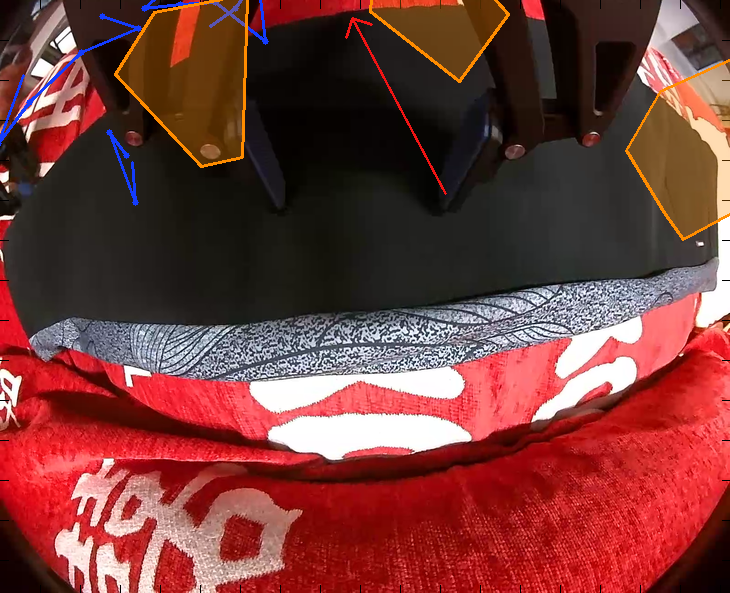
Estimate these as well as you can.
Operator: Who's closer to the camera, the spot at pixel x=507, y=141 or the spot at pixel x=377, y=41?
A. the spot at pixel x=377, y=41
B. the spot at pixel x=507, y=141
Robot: B.
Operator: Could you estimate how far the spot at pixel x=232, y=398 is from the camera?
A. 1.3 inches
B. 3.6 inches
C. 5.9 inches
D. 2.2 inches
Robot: C.
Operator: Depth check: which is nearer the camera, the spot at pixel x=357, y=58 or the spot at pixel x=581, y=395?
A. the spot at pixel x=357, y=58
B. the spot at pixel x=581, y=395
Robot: A.
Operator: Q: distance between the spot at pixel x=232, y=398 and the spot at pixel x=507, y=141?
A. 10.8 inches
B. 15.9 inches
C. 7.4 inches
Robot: C.
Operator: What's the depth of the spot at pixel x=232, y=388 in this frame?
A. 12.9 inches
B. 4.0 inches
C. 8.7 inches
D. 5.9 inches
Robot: D.
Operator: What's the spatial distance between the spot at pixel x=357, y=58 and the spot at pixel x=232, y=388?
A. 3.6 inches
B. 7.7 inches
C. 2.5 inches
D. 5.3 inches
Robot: B.
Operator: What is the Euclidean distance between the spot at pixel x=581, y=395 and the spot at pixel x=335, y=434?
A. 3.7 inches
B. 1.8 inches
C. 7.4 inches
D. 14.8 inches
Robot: C.
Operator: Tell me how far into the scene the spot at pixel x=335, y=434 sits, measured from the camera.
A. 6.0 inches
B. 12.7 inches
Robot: A.
